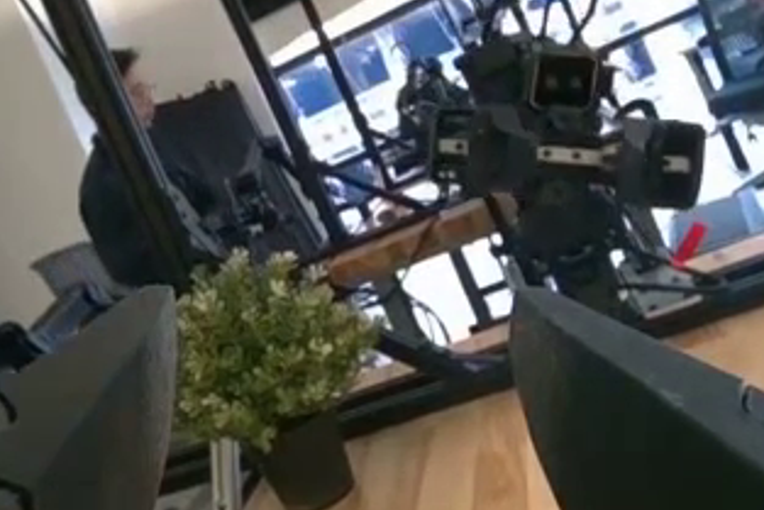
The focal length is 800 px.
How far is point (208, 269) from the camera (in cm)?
73.5
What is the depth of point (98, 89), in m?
0.790
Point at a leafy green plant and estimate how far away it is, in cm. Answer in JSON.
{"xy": [274, 337], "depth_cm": 62.8}
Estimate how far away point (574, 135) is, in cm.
57.8
